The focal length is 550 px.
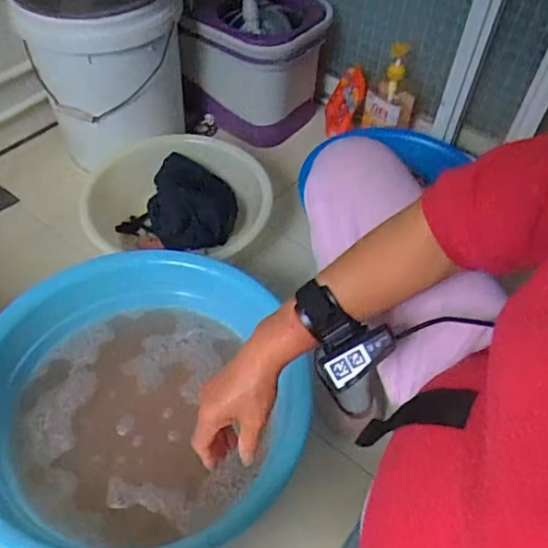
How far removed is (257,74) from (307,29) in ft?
0.430

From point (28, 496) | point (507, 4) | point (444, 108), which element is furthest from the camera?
point (444, 108)

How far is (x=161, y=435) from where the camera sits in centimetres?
74.8

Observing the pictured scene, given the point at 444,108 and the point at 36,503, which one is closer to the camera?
the point at 36,503

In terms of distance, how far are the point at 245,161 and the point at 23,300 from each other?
0.597 m

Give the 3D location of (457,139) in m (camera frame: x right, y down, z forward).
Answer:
(0.388, -0.285, 1.159)

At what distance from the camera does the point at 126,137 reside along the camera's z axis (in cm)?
117.3

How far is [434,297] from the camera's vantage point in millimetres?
521

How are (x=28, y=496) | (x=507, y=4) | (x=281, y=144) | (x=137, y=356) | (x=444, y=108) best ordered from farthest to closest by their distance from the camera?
1. (x=281, y=144)
2. (x=444, y=108)
3. (x=507, y=4)
4. (x=137, y=356)
5. (x=28, y=496)

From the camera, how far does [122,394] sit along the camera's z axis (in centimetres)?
77.3

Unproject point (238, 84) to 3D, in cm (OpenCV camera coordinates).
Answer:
(-7.5, -39.5, 114.1)

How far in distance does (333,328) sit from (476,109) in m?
0.829

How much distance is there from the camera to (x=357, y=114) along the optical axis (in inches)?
46.64

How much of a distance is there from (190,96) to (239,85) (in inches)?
4.68

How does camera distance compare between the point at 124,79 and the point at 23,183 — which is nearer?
the point at 124,79

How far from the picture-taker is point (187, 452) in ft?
2.431

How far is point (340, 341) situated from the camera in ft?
1.559

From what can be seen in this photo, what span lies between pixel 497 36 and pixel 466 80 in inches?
3.59

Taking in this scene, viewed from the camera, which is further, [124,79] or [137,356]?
[124,79]

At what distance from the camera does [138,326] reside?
0.858 m

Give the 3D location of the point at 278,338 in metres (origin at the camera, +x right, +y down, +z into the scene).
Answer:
(0.004, 0.056, 0.472)

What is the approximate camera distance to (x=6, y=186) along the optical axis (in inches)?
45.13

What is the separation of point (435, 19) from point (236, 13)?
37.5 centimetres
